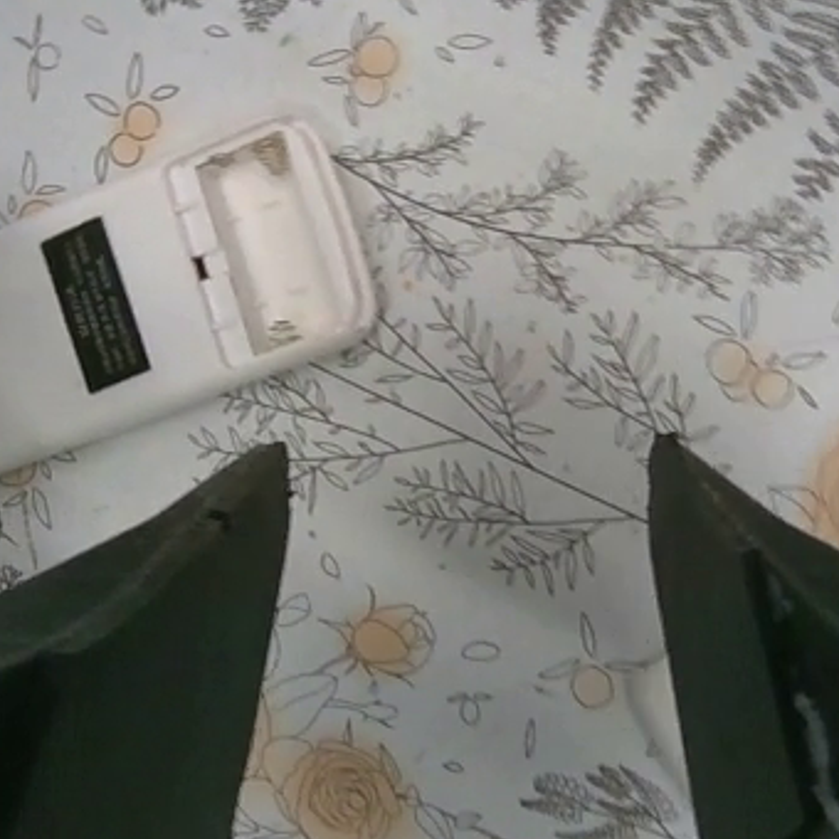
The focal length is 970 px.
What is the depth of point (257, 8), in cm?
22.9
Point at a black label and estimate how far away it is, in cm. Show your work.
Position in the image: (95, 307)
Edge pixels: (69, 230), (121, 382)
Size in the image = √((121 − 69)² + (382 − 230)²) = 161 px
Real size ≈ 3.7 cm
Distance from the camera = focal length × real size ÷ size in the image = 970 × 3.7 ÷ 161 = 22.3 cm
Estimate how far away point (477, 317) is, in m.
0.218
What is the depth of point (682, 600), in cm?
12.4
